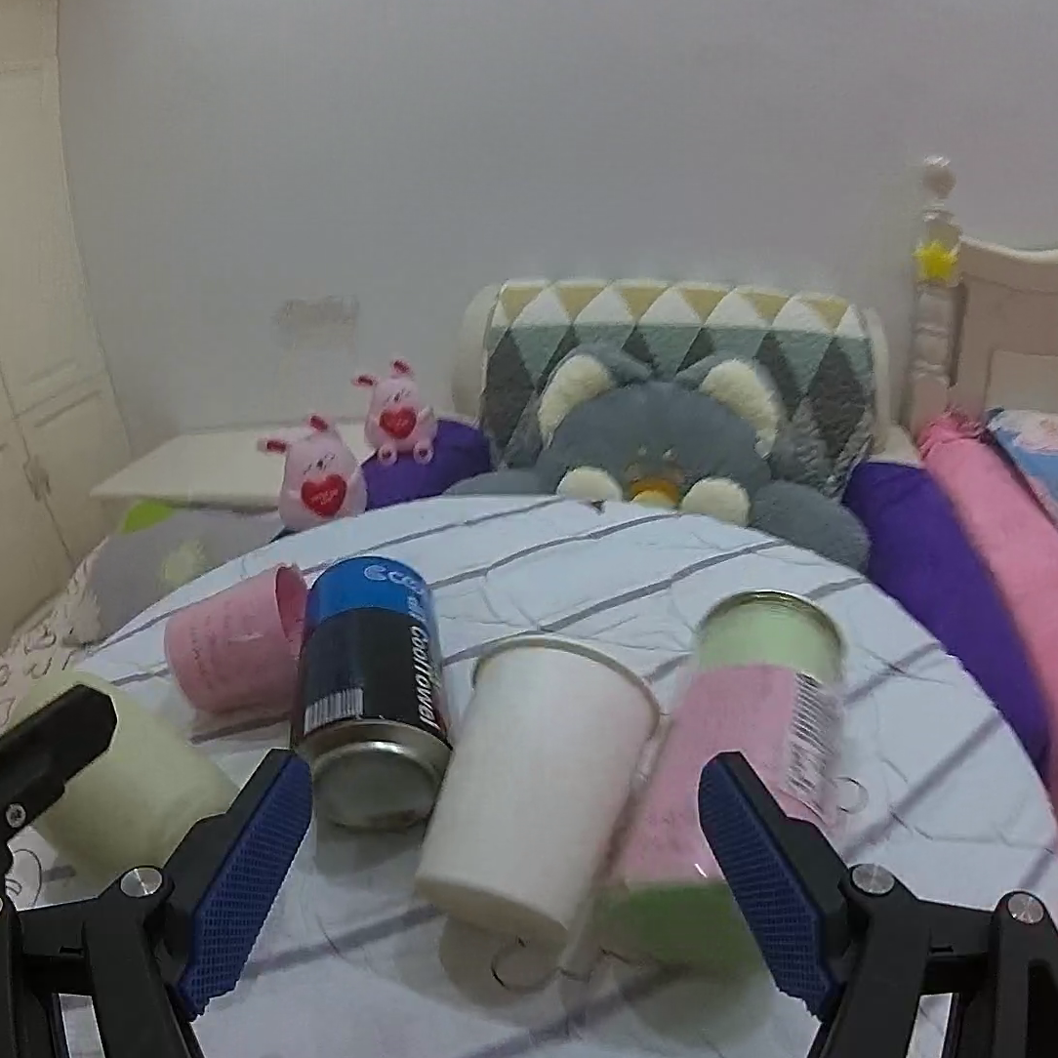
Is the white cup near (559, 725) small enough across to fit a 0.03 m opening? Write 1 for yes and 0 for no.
0
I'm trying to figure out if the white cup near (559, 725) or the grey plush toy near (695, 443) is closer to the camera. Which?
The white cup
